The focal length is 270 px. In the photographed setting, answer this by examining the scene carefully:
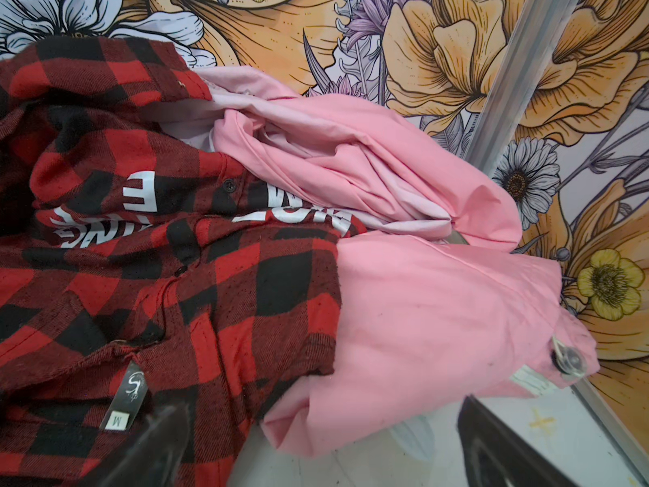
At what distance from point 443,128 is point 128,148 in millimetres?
418

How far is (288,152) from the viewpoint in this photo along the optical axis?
0.893 feet

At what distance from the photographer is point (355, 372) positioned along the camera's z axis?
143mm

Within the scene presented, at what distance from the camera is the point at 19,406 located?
16.4cm

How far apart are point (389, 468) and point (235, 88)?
0.342 m

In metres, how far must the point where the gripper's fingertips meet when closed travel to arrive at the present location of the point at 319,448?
0.058

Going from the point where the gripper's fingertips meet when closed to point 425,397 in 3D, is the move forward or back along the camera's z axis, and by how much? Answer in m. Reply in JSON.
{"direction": "forward", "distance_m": 0.053}

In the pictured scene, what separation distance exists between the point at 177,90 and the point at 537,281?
0.310m

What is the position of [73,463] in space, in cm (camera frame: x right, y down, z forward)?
(-14.2, 11.6, 14.6)

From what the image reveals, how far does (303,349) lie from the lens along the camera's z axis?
0.134 m

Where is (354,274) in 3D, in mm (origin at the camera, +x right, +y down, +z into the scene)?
(22, 22, 199)

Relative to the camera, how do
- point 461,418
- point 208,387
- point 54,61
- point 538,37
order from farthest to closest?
point 538,37
point 54,61
point 208,387
point 461,418

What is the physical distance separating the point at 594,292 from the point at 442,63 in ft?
1.052

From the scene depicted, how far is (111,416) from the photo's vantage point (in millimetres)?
161

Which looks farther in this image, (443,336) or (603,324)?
(603,324)

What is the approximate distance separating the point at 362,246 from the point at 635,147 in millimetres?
283

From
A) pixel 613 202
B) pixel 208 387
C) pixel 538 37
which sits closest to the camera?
pixel 208 387

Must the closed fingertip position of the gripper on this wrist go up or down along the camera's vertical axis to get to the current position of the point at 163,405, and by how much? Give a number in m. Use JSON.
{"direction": "down", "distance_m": 0.032}

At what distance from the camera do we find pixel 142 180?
0.232 m

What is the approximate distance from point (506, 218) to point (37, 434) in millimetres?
382

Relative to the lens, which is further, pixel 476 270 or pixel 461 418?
pixel 476 270

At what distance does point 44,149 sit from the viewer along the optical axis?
22.8 cm

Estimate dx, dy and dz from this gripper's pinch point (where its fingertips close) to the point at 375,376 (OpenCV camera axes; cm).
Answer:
(2.9, 1.2, 5.1)

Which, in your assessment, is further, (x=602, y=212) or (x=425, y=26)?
(x=425, y=26)

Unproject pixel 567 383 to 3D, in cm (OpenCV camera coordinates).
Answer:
(16.9, 9.1, 18.6)

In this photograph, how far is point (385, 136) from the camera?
256 millimetres

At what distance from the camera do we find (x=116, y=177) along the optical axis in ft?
0.779
